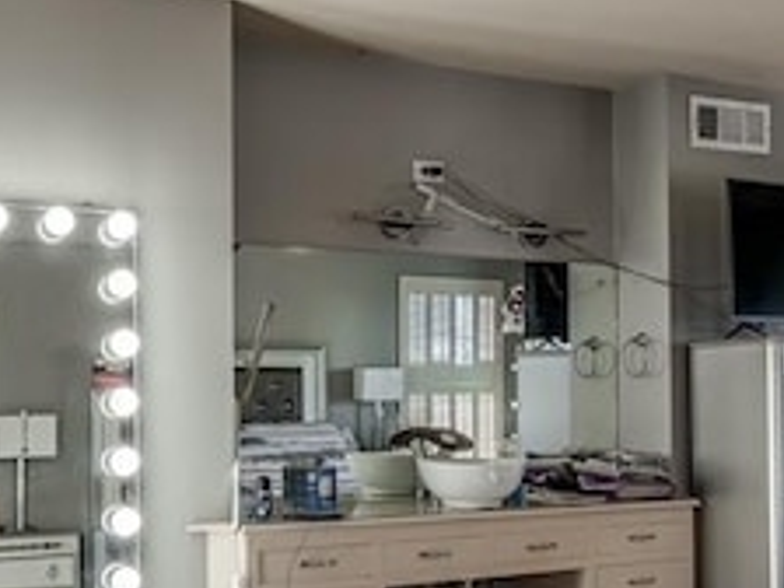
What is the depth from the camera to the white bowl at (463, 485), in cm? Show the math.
Opposite edges: (416, 467), (523, 467)
Real size across the line of sight ≈ 37.7 cm
Apparent size = 523 - 416 = 107 px
Focal length ≈ 1220 px
Depth = focal length * real size / apparent size = 1220 * 37.7 / 107 = 429.9 cm
